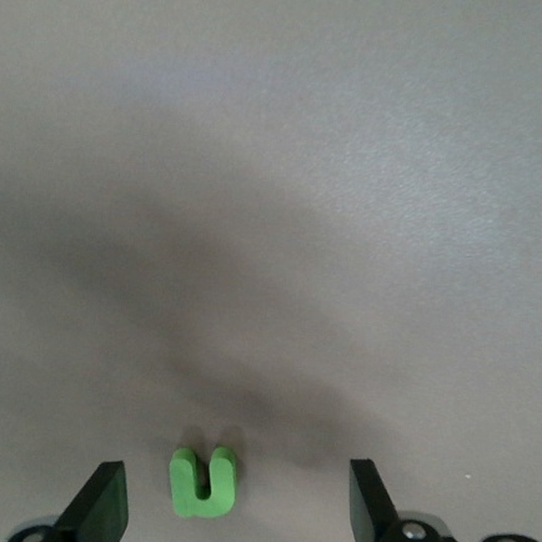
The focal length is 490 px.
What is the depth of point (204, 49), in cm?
14.9
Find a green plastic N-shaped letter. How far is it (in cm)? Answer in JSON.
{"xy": [210, 500], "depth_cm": 17.3}
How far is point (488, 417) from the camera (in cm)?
17.2
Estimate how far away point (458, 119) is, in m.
0.151
